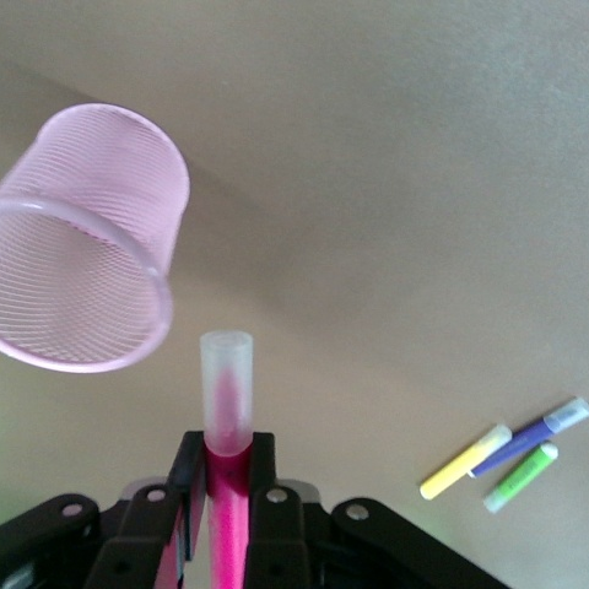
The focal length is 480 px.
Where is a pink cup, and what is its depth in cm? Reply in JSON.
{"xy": [58, 264], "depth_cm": 25.4}
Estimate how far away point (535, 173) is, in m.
0.26
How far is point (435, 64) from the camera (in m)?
0.22
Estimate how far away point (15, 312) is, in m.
0.22
